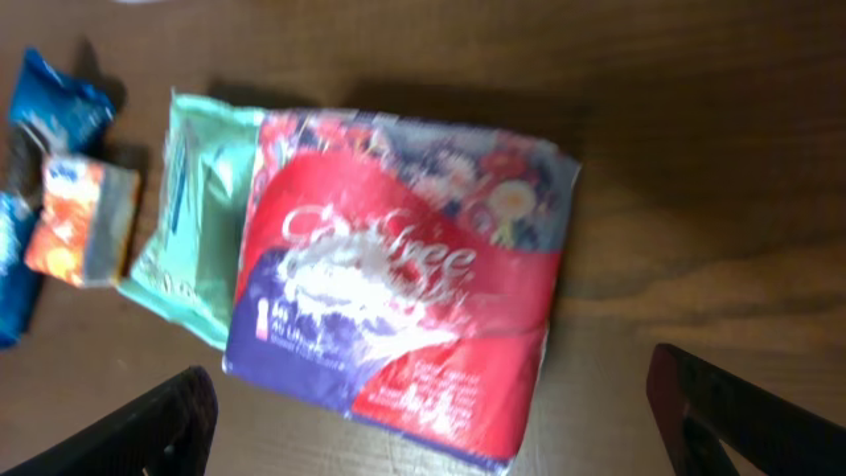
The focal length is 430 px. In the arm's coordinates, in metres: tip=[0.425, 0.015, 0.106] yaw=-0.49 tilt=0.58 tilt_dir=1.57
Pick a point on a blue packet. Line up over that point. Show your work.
Blue packet: pixel (62, 111)
Going straight down, the gripper lands at: (467, 349)
Offset right in the image: about -0.254 m
Offset up in the image: about 0.122 m
Image right, in the arm's axes = (cos(yaw), sin(yaw)) = (cos(-0.49), sin(-0.49)) = (0.882, -0.471)
Image up, in the arm's axes = (-sin(yaw), cos(yaw)) = (0.471, 0.882)
Move = offset right * image right + offset up * image up = -0.254 * (0.882, -0.471) + 0.122 * (0.471, 0.882) = (-0.167, 0.227) m
Target = tip + move = (0.425, 0.015) + (-0.167, 0.227) = (0.258, 0.242) m
Distance to move = sqrt((-0.167)^2 + 0.227^2) = 0.282 m
Lined up before the move (within 0.02 m)? 0.282 >= 0.02, so no
